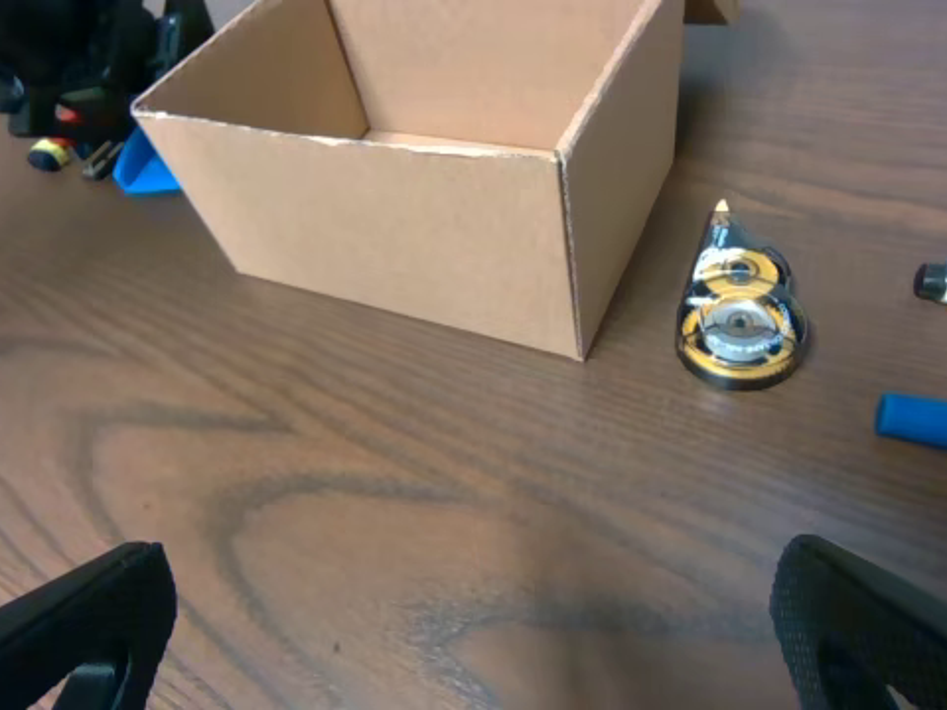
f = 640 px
> Is the black cap at <934, 273> inside a full-height crop that spans from the image's right edge to the gripper?
Yes.
> A crop window starts centred on the image; to bring it closer to the black cap at <934, 273>, should it slide right or left?
Right.
